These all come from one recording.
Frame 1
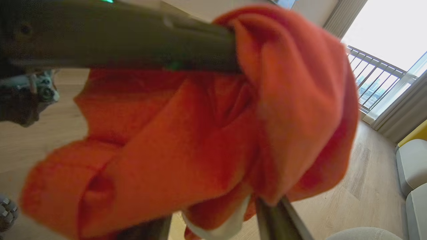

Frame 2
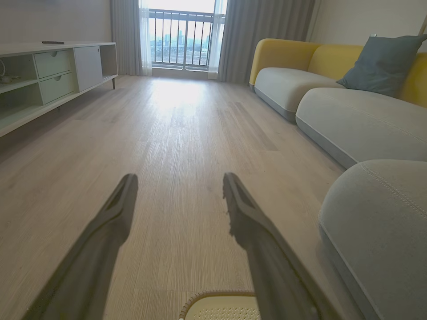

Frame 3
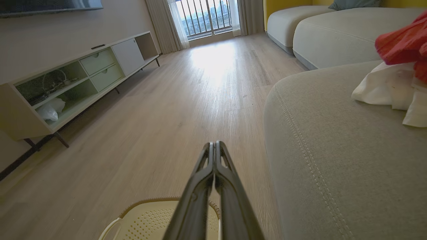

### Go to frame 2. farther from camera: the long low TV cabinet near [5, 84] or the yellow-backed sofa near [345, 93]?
The yellow-backed sofa.

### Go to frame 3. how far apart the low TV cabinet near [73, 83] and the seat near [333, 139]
1.61 m.

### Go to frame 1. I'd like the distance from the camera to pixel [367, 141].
1.95 m.

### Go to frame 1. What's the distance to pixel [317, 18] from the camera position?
2.59 m.

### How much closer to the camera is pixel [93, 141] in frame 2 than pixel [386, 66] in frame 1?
1.29 m.

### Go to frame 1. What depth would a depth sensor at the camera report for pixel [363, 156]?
1.54 m.

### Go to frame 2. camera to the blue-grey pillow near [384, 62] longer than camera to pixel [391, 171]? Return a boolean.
True

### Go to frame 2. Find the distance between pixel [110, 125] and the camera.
1.47 m.

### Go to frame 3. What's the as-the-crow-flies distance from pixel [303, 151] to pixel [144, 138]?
0.94 m.

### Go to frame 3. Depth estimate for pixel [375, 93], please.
0.25 m.

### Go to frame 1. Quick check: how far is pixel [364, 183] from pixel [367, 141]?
1.11 m.

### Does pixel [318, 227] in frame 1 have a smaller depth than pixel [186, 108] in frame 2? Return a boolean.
True

